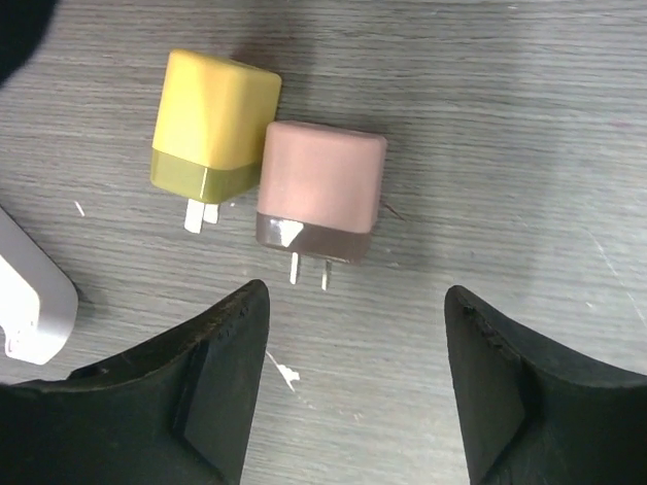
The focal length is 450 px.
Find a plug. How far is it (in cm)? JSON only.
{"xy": [321, 160], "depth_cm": 14.4}
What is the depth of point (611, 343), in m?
0.176
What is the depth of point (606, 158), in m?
0.156
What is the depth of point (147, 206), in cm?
19.5
